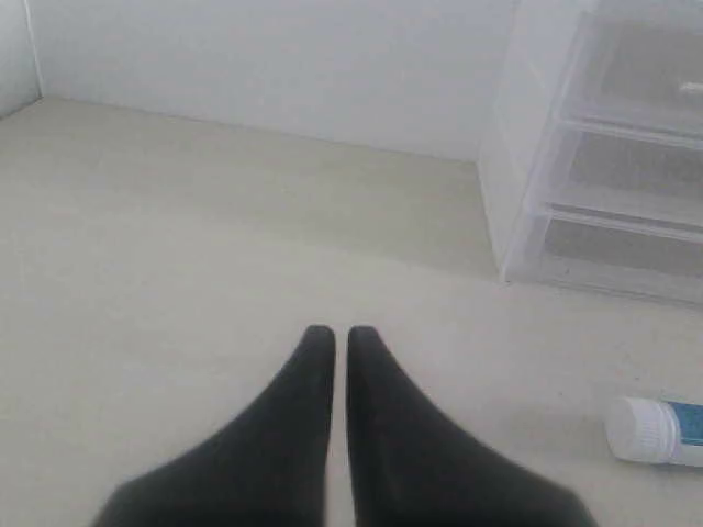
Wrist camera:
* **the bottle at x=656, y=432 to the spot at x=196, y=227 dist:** 37.6cm
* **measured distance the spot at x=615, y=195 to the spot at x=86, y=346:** 39.3cm
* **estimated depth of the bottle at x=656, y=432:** 31.6cm
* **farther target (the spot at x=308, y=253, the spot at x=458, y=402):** The spot at x=308, y=253
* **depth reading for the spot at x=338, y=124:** 64.0cm
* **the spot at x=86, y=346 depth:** 35.3cm
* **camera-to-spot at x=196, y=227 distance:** 48.2cm
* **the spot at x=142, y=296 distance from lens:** 39.8cm
